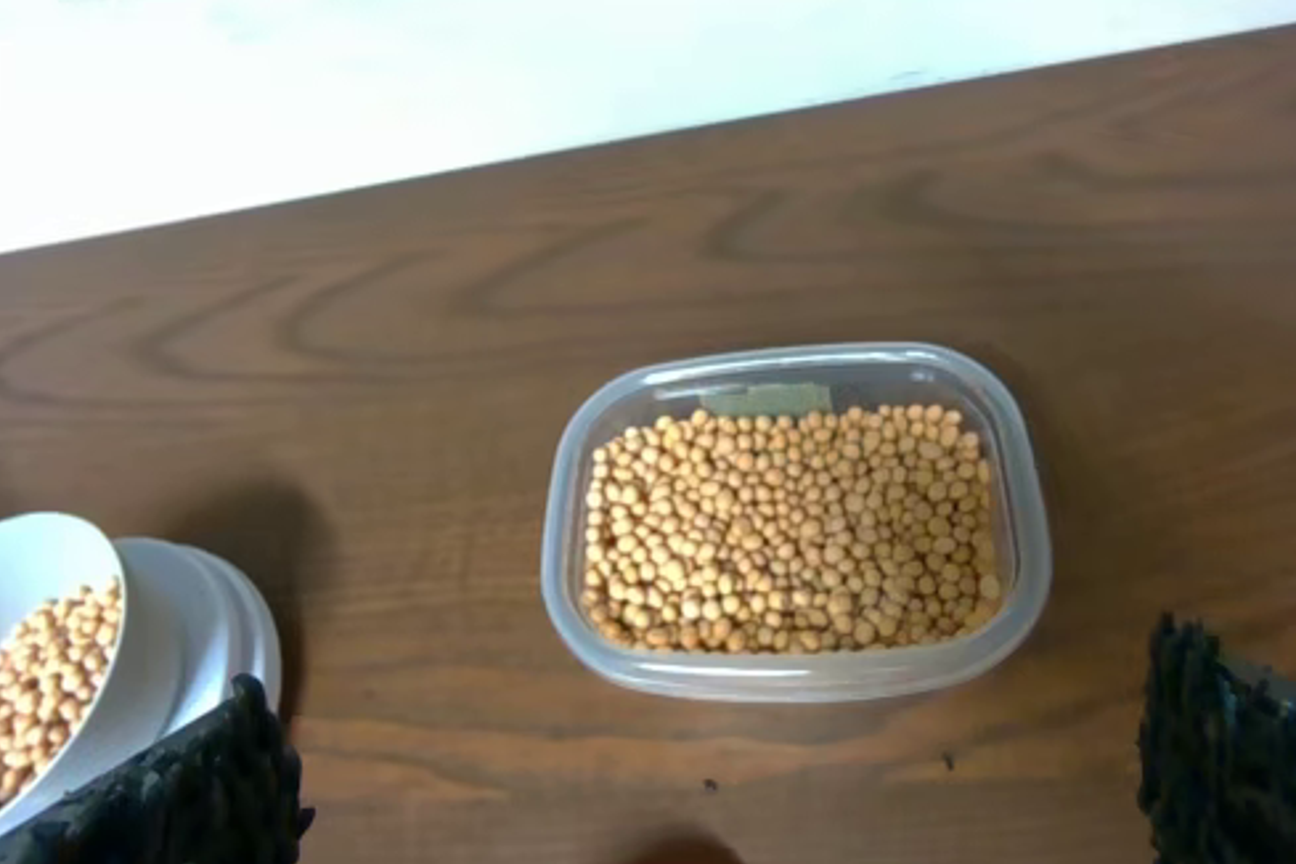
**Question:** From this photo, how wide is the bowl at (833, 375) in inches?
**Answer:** approximately 6.3 in

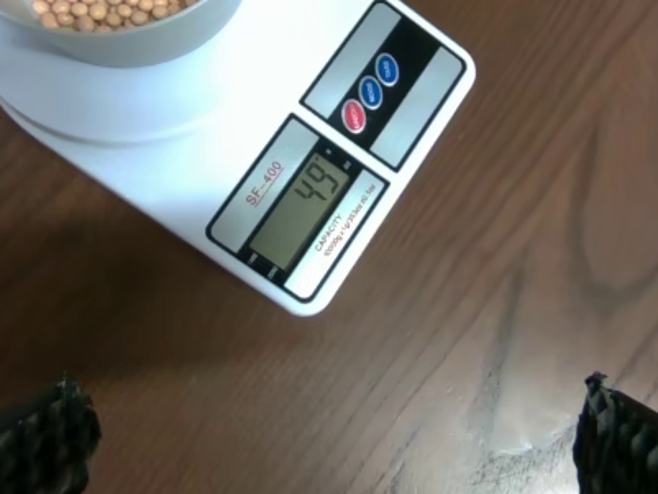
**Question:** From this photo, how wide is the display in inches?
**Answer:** approximately 0.7 in

